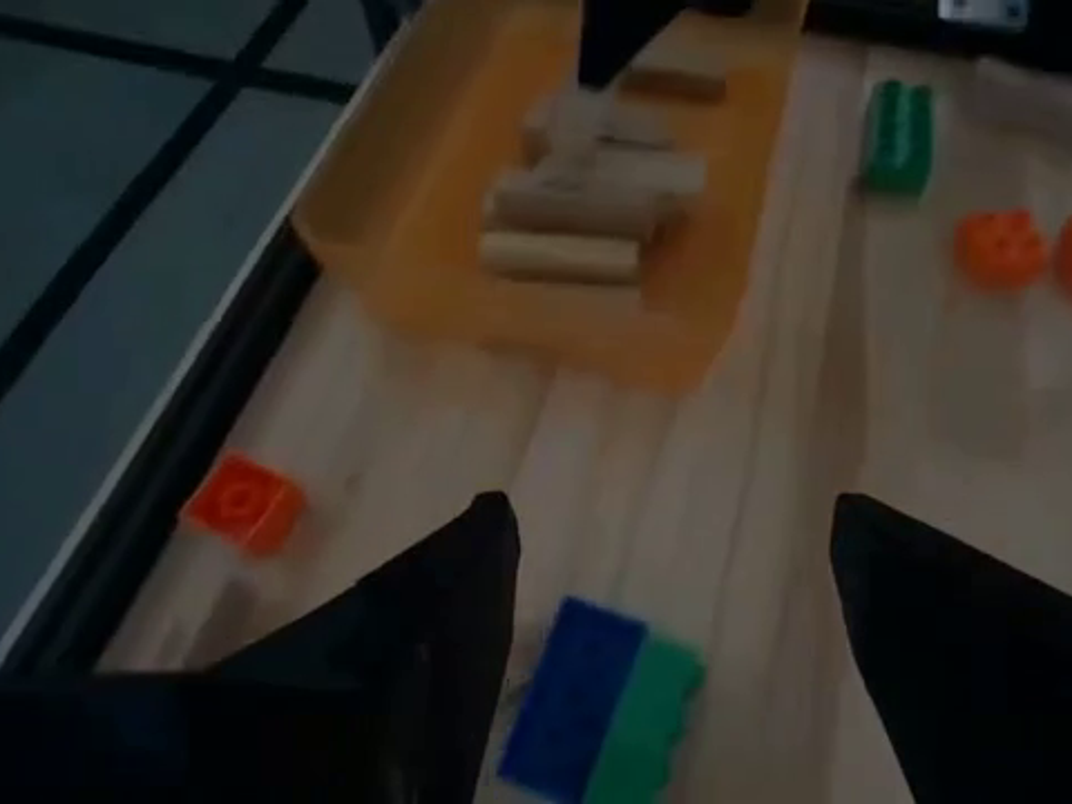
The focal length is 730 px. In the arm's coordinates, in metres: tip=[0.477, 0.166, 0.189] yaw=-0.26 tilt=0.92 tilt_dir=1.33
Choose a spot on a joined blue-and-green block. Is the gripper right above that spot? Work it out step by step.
Joined blue-and-green block: at (604, 697)
Spot straight below the gripper: (662, 712)
Offset right in the picture ≈ -0.019 m
Offset up in the picture ≈ 0.005 m
Picture right, in the arm's axes = (cos(yaw), sin(yaw)) = (cos(-0.26), sin(-0.26)) = (0.966, -0.257)
Picture up, in the arm's axes = (-sin(yaw), cos(yaw)) = (0.257, 0.966)
Move = offset right × picture right + offset up × picture up = -0.019 × (0.966, -0.257) + 0.005 × (0.257, 0.966) = (-0.017, 0.010) m
Goal = tip + move = (0.477, 0.166) + (-0.017, 0.010) = (0.460, 0.176) m
Length of the move = √((-0.017)² + 0.010²) = 0.01972 m
Lined up (within 0.02 m)? 0.01972 < 0.02, so yes
